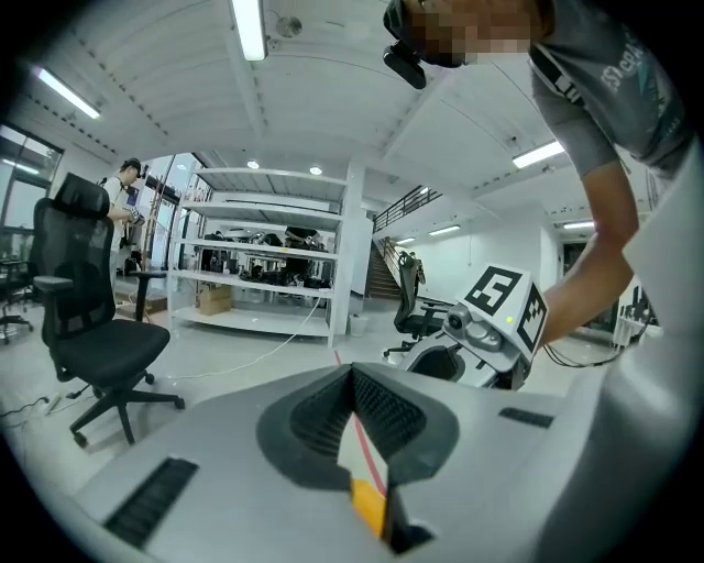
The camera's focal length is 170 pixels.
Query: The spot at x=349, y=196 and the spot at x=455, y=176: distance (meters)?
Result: about 2.45 m
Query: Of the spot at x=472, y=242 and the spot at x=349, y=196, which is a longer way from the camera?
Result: the spot at x=472, y=242
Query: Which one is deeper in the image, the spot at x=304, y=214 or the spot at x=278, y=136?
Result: the spot at x=278, y=136
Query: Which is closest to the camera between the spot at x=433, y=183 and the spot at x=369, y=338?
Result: the spot at x=369, y=338
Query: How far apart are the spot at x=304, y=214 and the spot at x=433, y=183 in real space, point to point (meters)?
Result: about 2.67 m
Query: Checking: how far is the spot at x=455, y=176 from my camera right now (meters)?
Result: about 2.70 m
